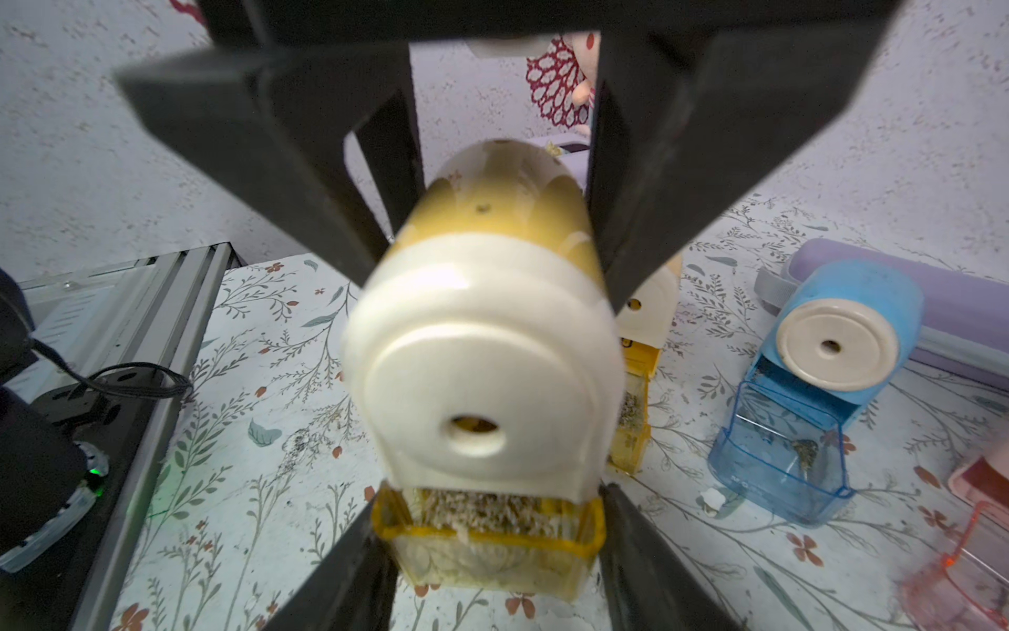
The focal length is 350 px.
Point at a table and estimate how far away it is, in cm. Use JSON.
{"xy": [274, 437], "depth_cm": 22.3}
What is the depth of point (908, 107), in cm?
40.0
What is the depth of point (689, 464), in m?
0.21
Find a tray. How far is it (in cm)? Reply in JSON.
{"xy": [492, 551], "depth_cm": 7.3}
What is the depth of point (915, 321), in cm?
18.5
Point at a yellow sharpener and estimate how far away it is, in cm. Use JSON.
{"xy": [480, 338], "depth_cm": 4.6}
